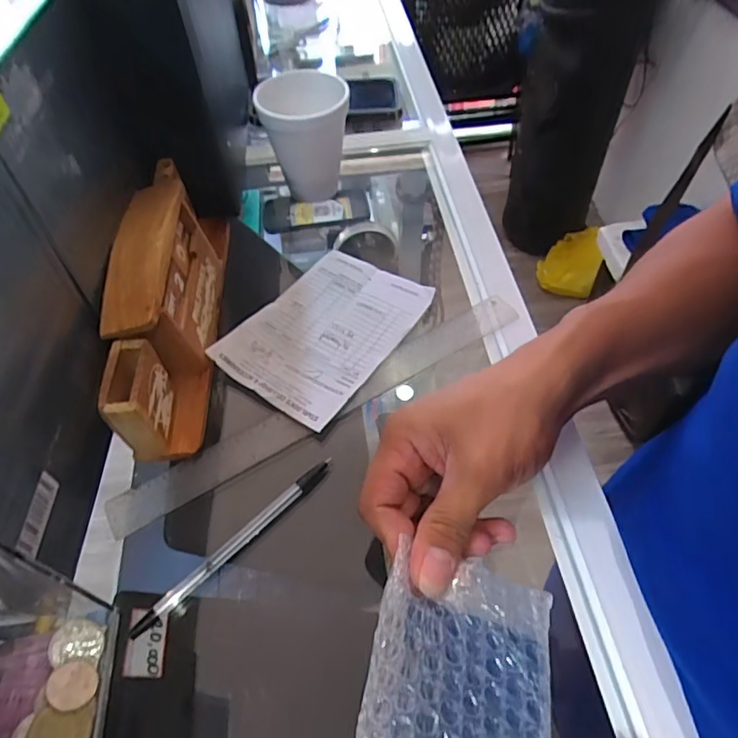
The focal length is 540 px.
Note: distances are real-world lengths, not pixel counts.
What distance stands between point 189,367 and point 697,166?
1376mm

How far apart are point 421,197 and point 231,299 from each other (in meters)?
0.241

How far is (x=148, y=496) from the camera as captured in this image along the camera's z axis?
0.331 meters

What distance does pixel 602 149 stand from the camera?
179.9 cm

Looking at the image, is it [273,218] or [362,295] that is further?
[273,218]

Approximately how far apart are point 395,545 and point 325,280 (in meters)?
0.240

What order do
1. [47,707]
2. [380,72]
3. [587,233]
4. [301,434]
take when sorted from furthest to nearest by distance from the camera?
[587,233] > [380,72] > [301,434] > [47,707]

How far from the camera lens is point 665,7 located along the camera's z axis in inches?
56.24

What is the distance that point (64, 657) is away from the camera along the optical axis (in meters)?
0.267

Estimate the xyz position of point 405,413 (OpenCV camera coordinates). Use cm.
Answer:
(2.0, 2.3, 28.4)

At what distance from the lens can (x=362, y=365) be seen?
1.260 feet

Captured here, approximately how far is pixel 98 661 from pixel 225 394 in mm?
207

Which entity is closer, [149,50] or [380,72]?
[149,50]

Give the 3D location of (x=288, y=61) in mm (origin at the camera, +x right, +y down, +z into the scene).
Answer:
(-154, -591, 1034)

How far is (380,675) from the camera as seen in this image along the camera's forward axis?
0.734 feet

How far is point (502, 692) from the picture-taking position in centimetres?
23.2

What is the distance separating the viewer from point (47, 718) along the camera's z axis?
0.250m

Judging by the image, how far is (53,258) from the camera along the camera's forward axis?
292mm

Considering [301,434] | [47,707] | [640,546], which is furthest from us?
[301,434]

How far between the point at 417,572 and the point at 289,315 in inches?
9.02

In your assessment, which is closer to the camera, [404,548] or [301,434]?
[404,548]

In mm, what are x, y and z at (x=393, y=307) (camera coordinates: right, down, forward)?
(19, -48, 417)

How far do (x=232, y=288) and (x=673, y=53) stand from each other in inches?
62.81
